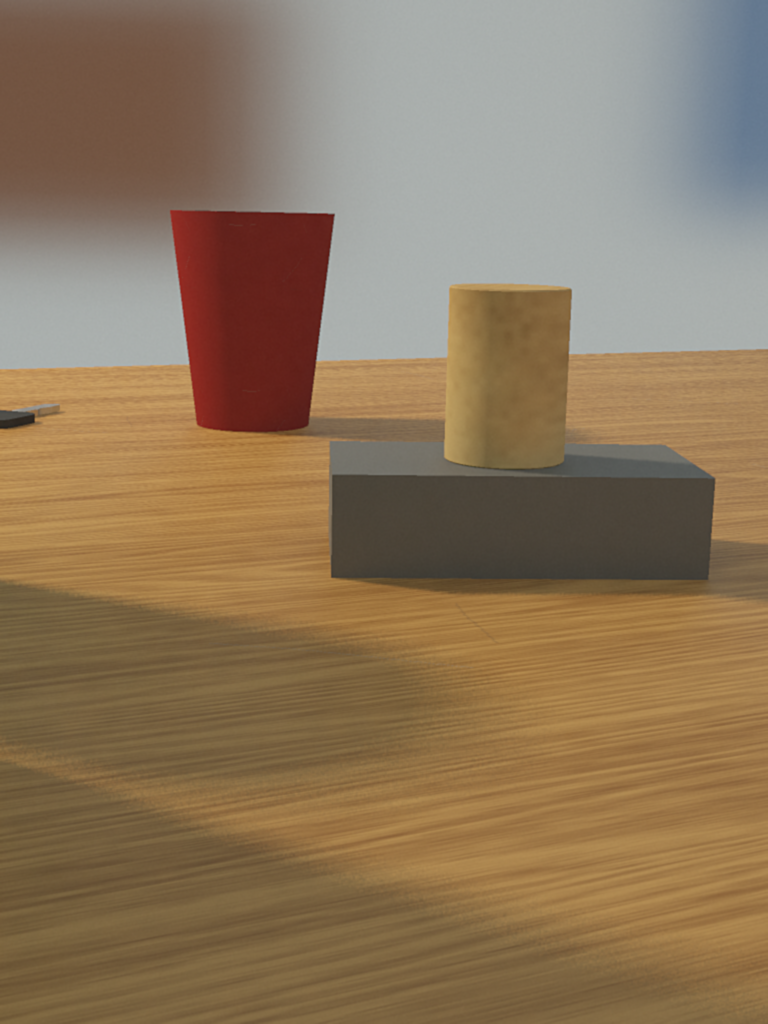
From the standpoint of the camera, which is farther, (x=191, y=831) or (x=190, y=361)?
(x=190, y=361)

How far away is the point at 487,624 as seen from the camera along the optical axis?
30.0 cm

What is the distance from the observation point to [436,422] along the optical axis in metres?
0.587

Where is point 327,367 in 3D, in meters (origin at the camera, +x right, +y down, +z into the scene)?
(-0.032, -0.081, 0.783)

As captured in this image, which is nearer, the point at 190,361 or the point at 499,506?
the point at 499,506

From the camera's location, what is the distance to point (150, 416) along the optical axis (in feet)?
1.927

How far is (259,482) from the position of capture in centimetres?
45.1

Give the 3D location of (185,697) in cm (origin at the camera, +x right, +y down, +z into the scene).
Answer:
(-3.6, 3.4, 25.2)

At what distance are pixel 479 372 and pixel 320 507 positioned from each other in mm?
94

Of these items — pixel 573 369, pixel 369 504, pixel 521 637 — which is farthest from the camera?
pixel 573 369

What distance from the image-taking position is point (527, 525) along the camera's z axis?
1.100 feet

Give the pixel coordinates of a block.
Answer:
(518, 515)

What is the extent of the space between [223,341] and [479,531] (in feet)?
0.765

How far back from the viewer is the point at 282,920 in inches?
6.84

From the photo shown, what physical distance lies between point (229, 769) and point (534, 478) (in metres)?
0.137

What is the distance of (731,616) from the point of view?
0.310 metres

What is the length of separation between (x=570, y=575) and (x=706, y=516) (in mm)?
36

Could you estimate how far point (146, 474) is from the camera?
460mm
